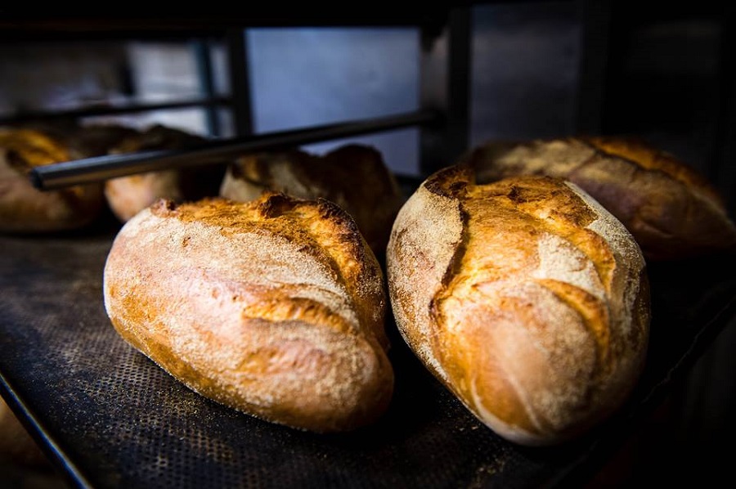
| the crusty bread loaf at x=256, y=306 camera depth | 20.9 in. |
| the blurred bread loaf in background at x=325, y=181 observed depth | 30.6 in. |
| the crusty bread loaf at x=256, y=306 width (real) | 6.3 in. |
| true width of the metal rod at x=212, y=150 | 0.8 in. |
